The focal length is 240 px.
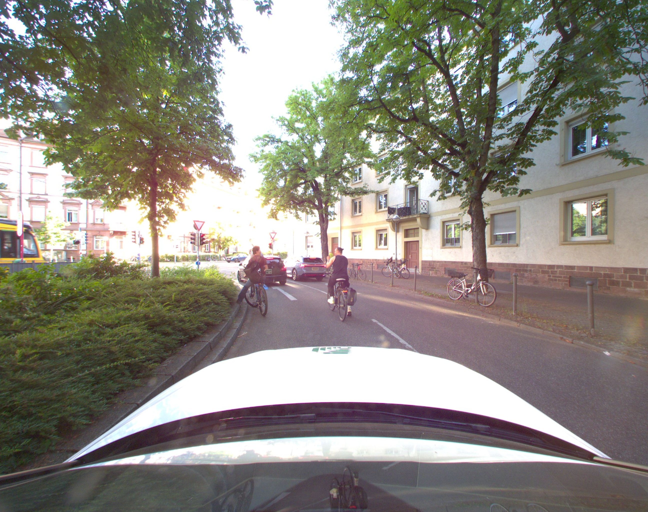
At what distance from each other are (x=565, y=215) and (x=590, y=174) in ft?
5.02

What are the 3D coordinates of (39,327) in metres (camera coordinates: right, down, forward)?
(-3.50, 0.87, 2.93)

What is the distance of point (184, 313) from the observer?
3.80m

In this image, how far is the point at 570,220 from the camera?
9294 millimetres

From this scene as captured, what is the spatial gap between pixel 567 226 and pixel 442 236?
19.8 feet

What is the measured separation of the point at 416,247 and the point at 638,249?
10.3 metres

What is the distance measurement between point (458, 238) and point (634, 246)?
6891mm

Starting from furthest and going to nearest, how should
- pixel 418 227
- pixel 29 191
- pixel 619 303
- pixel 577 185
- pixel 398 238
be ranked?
pixel 29 191 > pixel 398 238 > pixel 418 227 > pixel 577 185 > pixel 619 303

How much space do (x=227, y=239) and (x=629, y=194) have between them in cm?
5056

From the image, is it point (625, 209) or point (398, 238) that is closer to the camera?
point (625, 209)

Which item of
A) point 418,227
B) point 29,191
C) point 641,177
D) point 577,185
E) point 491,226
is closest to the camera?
point 641,177

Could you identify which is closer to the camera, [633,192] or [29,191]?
[633,192]

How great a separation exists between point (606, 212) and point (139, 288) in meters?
14.1

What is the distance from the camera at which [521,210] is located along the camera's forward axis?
1081 cm

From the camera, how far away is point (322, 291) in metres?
9.95

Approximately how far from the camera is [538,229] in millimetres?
10178

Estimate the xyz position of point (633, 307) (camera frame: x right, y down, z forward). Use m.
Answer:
(7.98, 1.37, 6.35)

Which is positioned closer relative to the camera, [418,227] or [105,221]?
[418,227]

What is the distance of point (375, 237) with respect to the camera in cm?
2034

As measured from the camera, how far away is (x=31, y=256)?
15.1 metres

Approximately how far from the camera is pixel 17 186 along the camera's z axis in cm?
3173

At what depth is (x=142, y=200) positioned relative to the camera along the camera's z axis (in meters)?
8.60

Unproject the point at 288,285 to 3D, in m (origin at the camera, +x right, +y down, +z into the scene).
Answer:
(-1.99, 1.51, 12.06)
